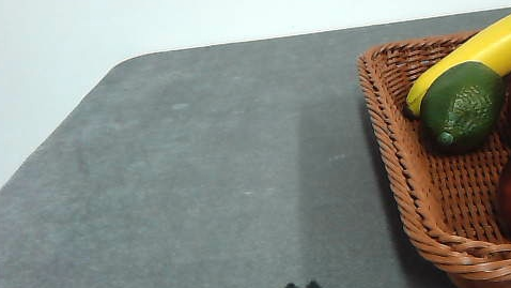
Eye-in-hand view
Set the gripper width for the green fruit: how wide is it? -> I'd put it at 5.3 centimetres.
